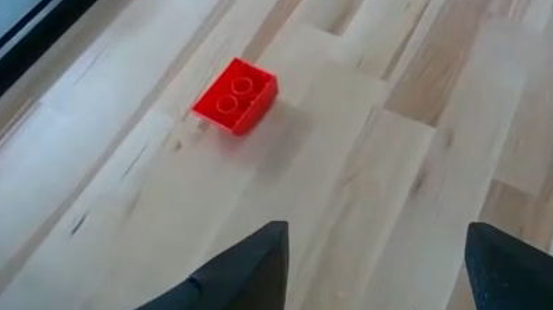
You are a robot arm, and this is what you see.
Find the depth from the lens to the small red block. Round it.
Roughly 28 cm

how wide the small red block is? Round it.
Roughly 4 cm

